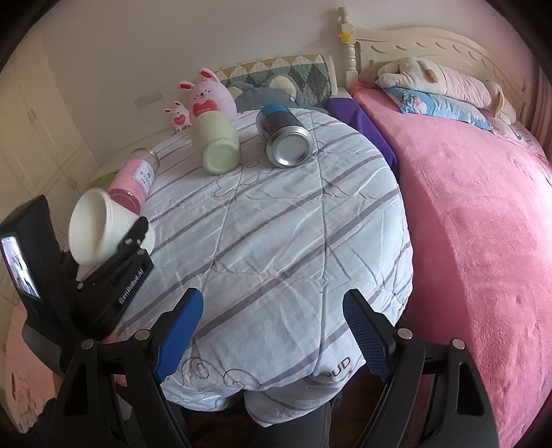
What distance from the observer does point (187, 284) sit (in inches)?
7.61

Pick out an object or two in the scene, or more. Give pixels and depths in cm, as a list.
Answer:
- pink jar [135, 179]: 26.7 cm
- cup [100, 229]: 14.6 cm

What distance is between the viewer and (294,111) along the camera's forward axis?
40.6 cm

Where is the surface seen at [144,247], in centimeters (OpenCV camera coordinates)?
(-14.4, 1.2, 21.1)

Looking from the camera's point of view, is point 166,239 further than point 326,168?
No

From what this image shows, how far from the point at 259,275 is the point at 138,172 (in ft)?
0.854

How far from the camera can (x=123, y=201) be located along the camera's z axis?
0.256 meters

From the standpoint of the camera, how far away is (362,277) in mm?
171

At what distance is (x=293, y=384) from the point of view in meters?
0.192

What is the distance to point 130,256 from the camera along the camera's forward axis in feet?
0.484

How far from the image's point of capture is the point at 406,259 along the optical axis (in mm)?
228

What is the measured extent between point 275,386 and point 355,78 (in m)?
1.332

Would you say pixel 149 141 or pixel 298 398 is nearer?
pixel 298 398

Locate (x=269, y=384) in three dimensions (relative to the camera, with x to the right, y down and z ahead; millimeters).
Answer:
(-2, 119, 143)

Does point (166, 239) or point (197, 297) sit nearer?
point (197, 297)

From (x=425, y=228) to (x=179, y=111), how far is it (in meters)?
1.088

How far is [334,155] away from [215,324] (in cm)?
26.1

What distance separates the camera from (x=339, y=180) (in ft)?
0.805
